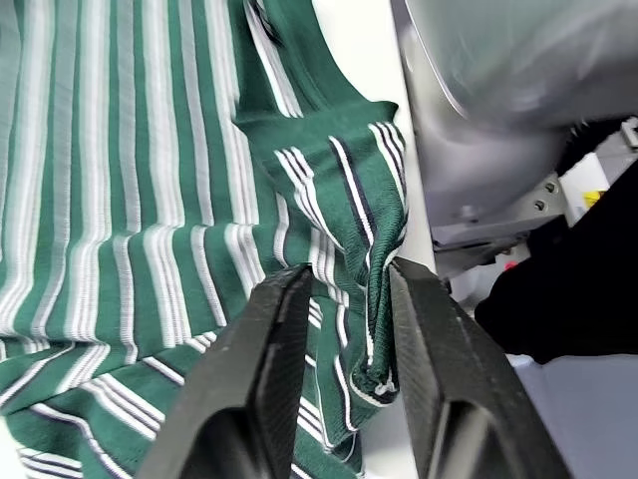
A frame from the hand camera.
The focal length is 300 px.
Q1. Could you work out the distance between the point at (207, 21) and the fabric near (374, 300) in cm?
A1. 18.2

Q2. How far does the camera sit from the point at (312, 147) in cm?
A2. 12.5

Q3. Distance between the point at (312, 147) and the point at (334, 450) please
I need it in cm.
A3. 11.9

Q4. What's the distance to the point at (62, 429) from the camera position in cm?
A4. 12.2

